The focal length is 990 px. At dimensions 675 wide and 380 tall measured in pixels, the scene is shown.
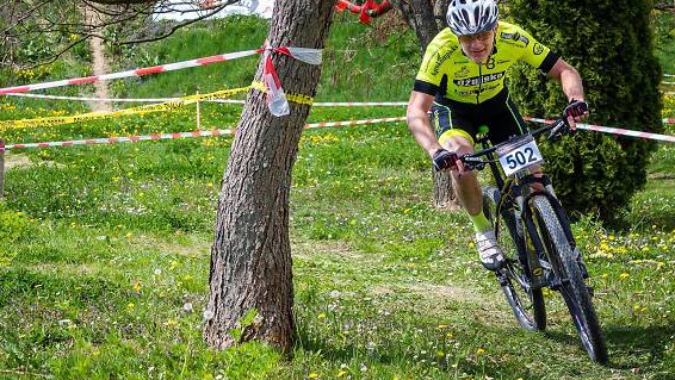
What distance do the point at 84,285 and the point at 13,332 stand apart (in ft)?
4.40

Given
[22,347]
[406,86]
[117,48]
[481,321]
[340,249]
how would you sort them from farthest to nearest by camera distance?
1. [406,86]
2. [117,48]
3. [340,249]
4. [481,321]
5. [22,347]

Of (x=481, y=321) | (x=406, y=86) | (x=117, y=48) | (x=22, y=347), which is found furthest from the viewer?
(x=406, y=86)

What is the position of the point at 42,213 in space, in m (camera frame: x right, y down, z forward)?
(-3.19, 0.26, 10.65)

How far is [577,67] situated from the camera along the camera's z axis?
10.3 metres

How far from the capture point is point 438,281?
840 centimetres

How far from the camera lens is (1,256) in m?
7.97

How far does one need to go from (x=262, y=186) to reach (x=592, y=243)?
16.0 feet

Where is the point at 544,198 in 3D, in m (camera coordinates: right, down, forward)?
(1.23, 0.05, 5.89)

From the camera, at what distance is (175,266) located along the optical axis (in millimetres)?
7875

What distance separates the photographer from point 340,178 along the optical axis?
14.9 m

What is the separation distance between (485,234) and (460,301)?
1.22m

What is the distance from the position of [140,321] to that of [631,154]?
6164 millimetres

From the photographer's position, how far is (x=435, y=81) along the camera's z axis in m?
6.19

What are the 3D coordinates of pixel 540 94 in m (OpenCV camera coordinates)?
(2.13, -1.00, 10.37)

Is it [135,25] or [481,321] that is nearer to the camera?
[481,321]

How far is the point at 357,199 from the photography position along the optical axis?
1317 centimetres

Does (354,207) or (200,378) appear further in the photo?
(354,207)

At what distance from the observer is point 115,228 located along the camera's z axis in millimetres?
9981

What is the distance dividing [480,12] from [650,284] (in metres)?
3.02

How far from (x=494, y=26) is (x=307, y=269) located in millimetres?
3614

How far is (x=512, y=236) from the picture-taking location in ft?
21.1
